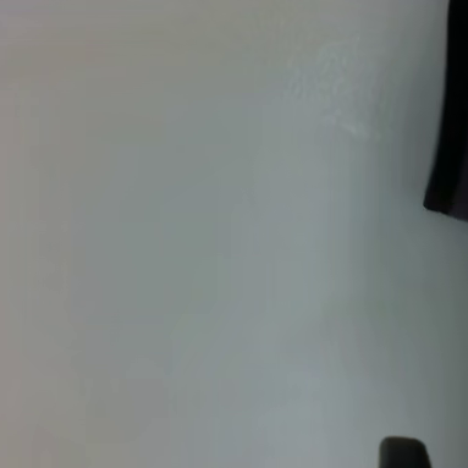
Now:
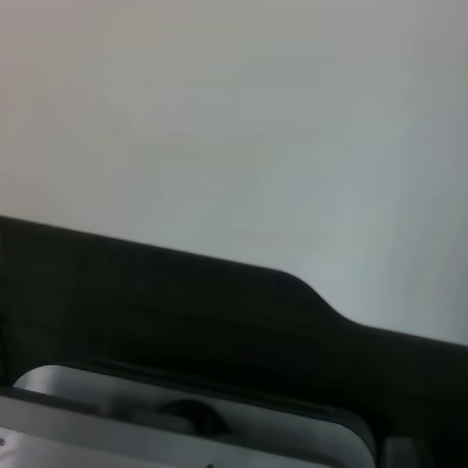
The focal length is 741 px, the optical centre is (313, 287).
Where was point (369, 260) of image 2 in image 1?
out of view
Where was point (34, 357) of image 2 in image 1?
out of view
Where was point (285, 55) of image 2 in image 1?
[13, 303]
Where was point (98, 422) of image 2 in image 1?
out of view
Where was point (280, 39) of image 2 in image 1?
[1, 279]
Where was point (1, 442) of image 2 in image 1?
out of view
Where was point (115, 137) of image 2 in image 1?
out of view
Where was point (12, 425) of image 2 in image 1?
out of view
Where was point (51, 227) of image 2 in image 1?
out of view
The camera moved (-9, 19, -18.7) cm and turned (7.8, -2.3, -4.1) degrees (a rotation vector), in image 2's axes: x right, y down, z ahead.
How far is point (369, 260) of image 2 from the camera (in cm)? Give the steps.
Same point in image 1: out of view, so can't triangulate
Depth ≈ 49.4 cm
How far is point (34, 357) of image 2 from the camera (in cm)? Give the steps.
Same point in image 1: out of view, so can't triangulate
Depth ≈ 133.6 cm
